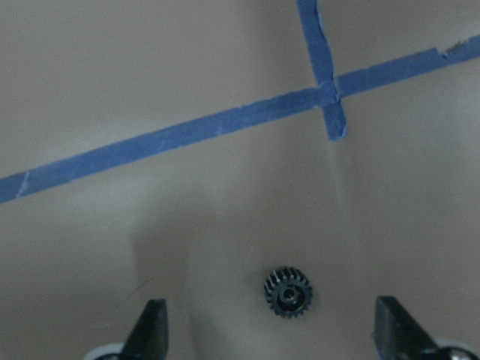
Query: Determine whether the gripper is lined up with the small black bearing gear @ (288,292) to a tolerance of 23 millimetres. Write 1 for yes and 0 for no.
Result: 1
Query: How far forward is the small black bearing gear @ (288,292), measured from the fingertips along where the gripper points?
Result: About 0.8 centimetres along the axis.
